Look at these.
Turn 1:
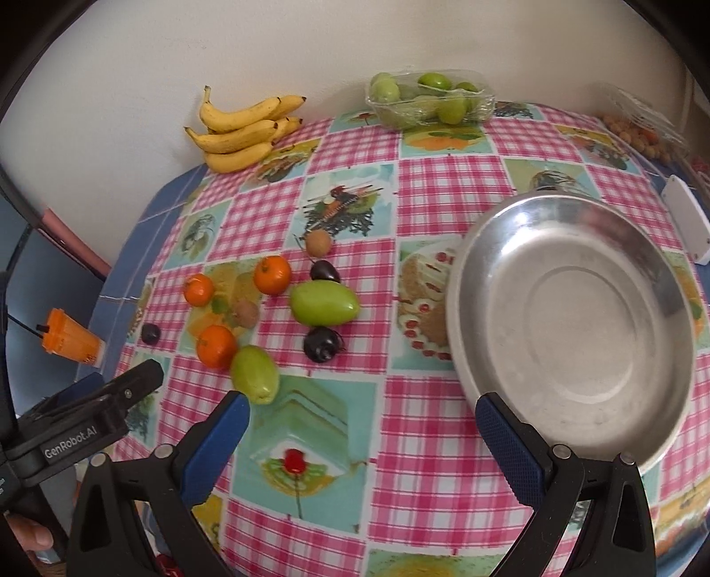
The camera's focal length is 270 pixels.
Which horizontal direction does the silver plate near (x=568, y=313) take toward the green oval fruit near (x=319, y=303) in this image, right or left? Left.
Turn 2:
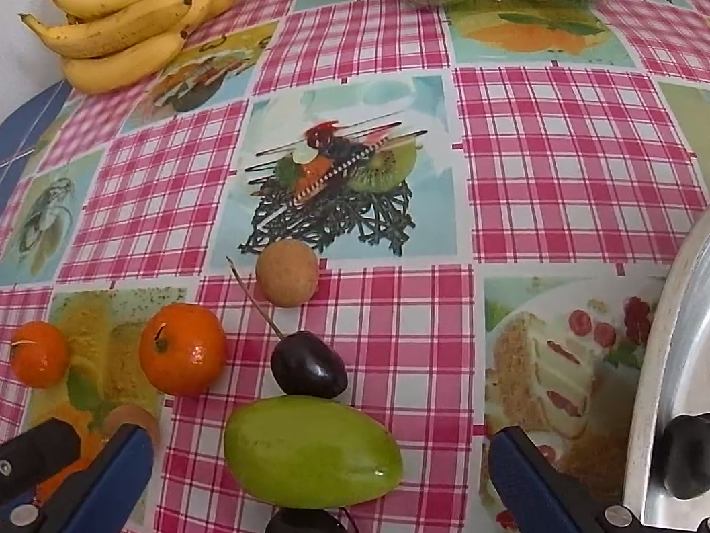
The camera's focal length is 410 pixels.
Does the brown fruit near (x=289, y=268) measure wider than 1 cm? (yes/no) Yes.
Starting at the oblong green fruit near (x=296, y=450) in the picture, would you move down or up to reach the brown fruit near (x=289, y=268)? Up.
